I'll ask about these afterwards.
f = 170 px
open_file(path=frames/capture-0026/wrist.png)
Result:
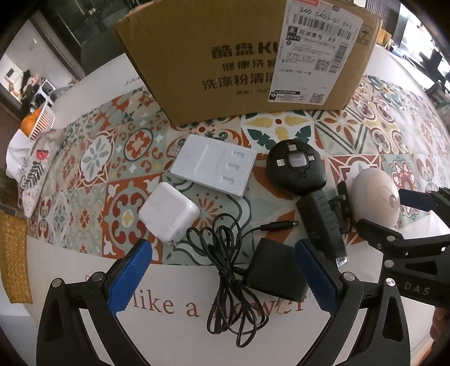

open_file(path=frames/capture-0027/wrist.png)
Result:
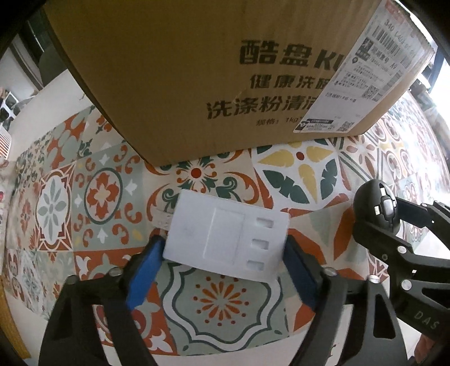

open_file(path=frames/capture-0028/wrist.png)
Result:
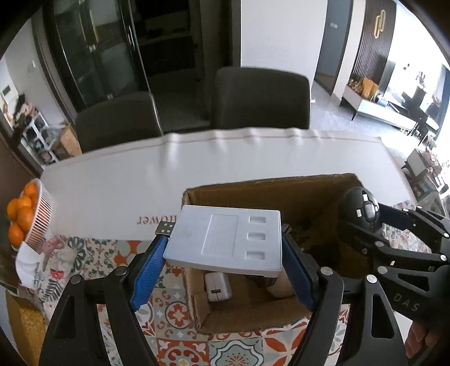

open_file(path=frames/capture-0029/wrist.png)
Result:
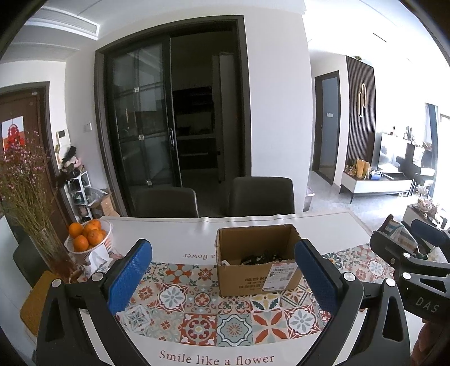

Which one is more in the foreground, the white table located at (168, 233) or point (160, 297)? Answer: point (160, 297)
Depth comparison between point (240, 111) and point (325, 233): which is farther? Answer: point (240, 111)
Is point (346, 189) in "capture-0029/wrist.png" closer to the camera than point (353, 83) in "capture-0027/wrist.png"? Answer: no
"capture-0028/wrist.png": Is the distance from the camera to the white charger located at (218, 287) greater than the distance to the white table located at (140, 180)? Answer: no
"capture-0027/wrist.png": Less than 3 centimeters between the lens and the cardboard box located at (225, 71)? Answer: no
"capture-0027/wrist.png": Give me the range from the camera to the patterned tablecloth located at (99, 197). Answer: 13.1 centimeters
